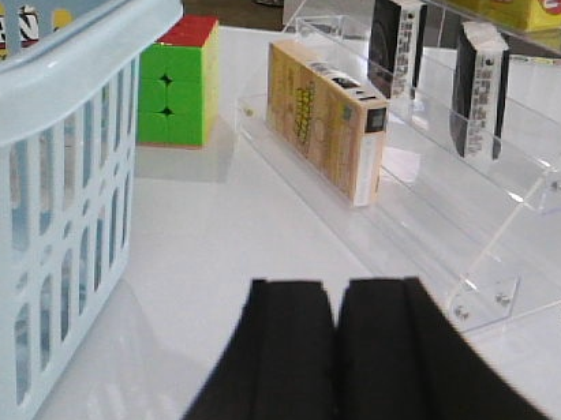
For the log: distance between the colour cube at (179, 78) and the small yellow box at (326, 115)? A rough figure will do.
Just about 0.13 metres.
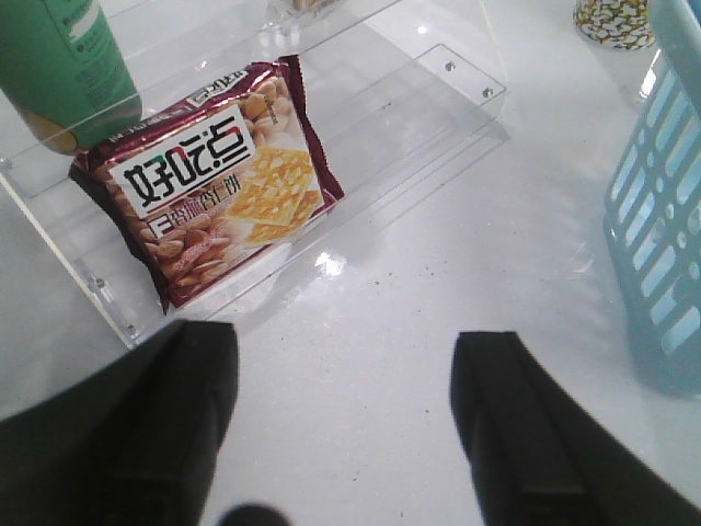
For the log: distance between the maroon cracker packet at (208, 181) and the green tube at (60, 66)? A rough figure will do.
Just about 0.09 metres.
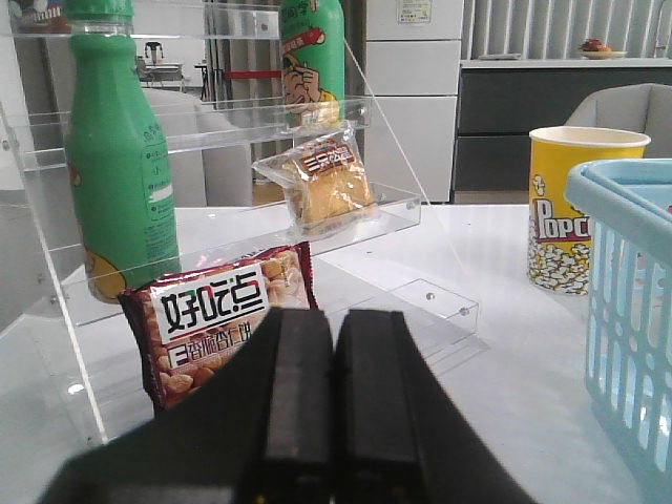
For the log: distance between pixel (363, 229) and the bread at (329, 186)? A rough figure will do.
Just about 0.05 metres.
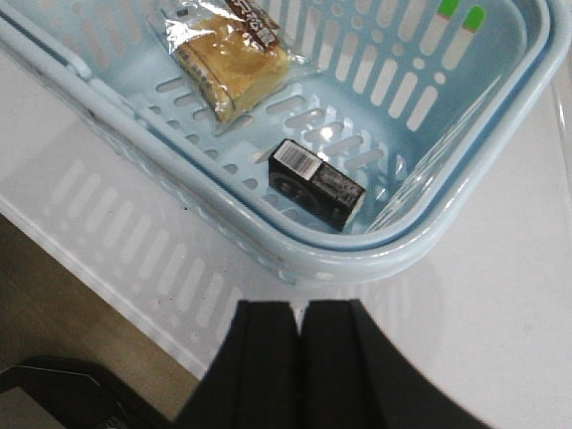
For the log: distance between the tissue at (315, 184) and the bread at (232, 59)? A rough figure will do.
Just about 0.13 metres.
